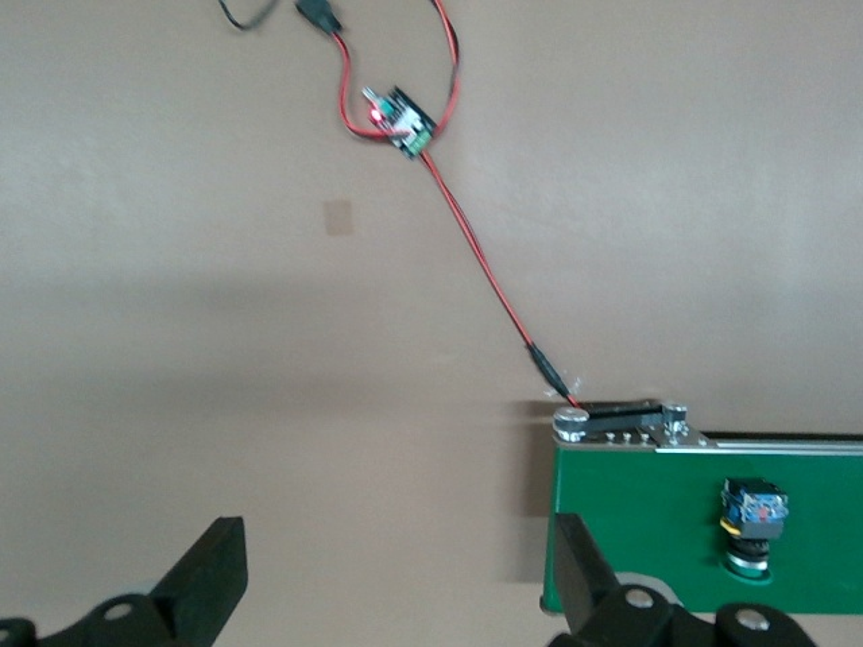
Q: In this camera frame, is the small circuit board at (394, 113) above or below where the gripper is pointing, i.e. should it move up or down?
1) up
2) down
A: 1
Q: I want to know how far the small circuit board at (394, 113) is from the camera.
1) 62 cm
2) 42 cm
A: 2
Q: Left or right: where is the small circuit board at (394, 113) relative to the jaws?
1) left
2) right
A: 1
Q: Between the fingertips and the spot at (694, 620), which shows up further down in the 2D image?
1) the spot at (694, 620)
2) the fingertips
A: 1
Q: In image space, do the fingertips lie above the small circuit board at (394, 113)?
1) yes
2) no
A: 2
